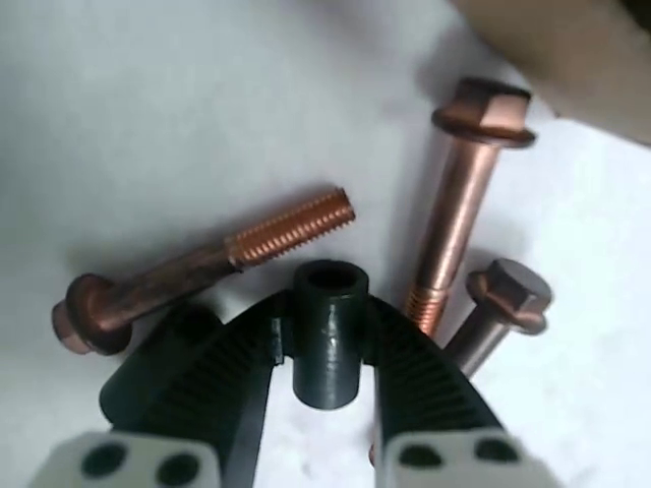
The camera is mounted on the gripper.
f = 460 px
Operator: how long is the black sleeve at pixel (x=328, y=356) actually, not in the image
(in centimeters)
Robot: Around 3.9 centimeters.
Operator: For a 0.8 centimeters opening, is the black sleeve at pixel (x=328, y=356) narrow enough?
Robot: No.
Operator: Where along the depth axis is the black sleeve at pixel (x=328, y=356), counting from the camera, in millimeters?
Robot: Around 113 millimeters.
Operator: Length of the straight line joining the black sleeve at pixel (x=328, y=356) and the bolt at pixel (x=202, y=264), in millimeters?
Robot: Around 37 millimeters.
